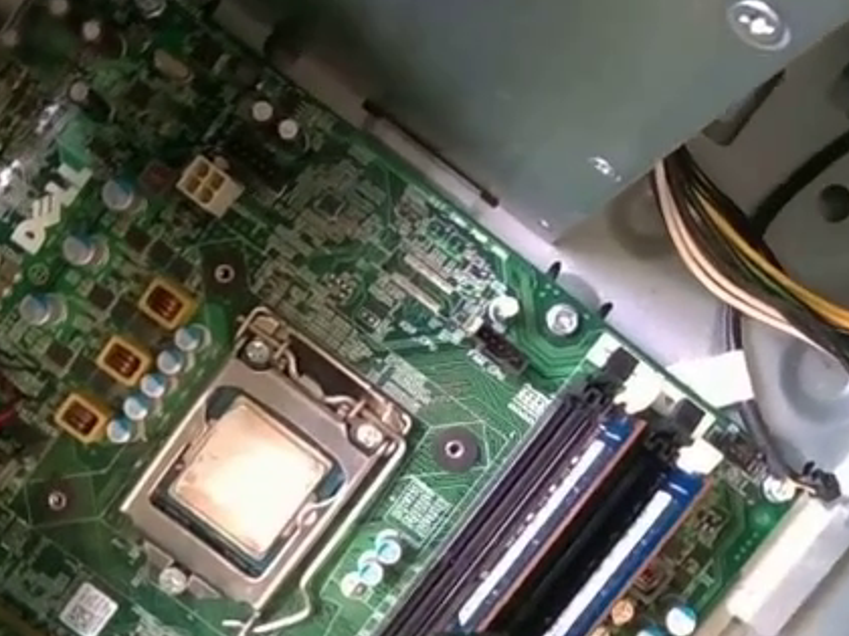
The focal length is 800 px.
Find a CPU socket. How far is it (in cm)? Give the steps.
Position in the image: (269, 469)
Opposite edges: (191, 572), (340, 366)
Size in pixels = √((340 − 191)² + (572 − 366)²) = 254 px
True size ≈ 6.7 cm
Distance = focal length × true size / size in pixels = 800 × 6.7 / 254 = 21.1 cm
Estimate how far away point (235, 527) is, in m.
0.207
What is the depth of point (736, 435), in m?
0.206
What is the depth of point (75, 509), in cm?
21.2
